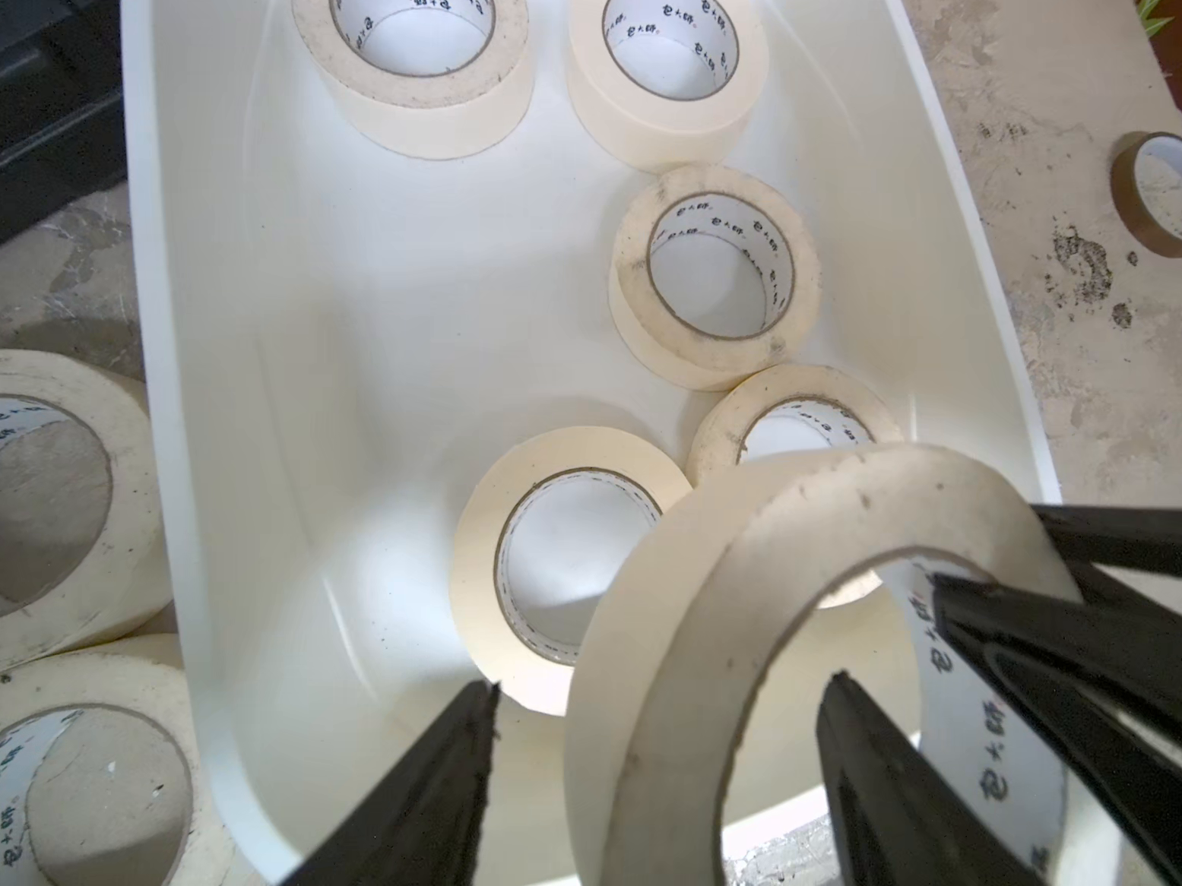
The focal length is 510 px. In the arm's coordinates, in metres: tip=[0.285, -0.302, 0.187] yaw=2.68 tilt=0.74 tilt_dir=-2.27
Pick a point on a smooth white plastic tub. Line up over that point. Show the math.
Smooth white plastic tub: at (377, 324)
Where the gripper would land: (668, 711)
Offset right in the image ≈ -0.117 m
Offset up in the image ≈ 0.137 m
Image right, in the arm's axes = (cos(yaw), sin(yaw)) = (cos(2.68), sin(2.68)) = (-0.895, 0.445)
Image up, in the arm's axes = (-sin(yaw), cos(yaw)) = (-0.445, -0.895)
Move = offset right · image right + offset up · image up = -0.117 · (-0.895, 0.445) + 0.137 · (-0.445, -0.895) = (0.044, -0.175) m
Target = tip + move = (0.285, -0.302) + (0.044, -0.175) = (0.329, -0.477) m
Distance to move = √(0.044² + (-0.175)²) = 0.180 m
Lined up to begin with (within 0.02 m)? 0.180 ≥ 0.02, so no
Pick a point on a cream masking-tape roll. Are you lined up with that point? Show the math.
Cream masking-tape roll: at (417, 42)
Where the gripper would land: (668, 711)
Offset right in the image ≈ -0.115 m
Offset up in the image ≈ 0.303 m
Image right, in the arm's axes = (cos(yaw), sin(yaw)) = (cos(2.68), sin(2.68)) = (-0.895, 0.445)
Image up, in the arm's axes = (-sin(yaw), cos(yaw)) = (-0.445, -0.895)
Move = offset right · image right + offset up · image up = -0.115 · (-0.895, 0.445) + 0.303 · (-0.445, -0.895) = (-0.032, -0.322) m
Target = tip + move = (0.285, -0.302) + (-0.032, -0.322) = (0.253, -0.624) m
Distance to move = √((-0.032)² + (-0.322)²) = 0.324 m
Lined up (within 0.02 m)? 0.324 ≥ 0.02, so no
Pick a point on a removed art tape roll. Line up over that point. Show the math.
Removed art tape roll: at (711, 200)
Where the gripper would land: (668, 711)
Offset right in the image ≈ 0.053 m
Offset up in the image ≈ 0.206 m
Image right, in the arm's axes = (cos(yaw), sin(yaw)) = (cos(2.68), sin(2.68)) = (-0.895, 0.445)
Image up, in the arm's axes = (-sin(yaw), cos(yaw)) = (-0.445, -0.895)
Move = offset right · image right + offset up · image up = 0.053 · (-0.895, 0.445) + 0.206 · (-0.445, -0.895) = (-0.139, -0.161) m
Target = tip + move = (0.285, -0.302) + (-0.139, -0.161) = (0.146, -0.463) m
Distance to move = √((-0.139)² + (-0.161)²) = 0.213 m
Lined up to begin with (within 0.02 m)? 0.213 ≥ 0.02, so no
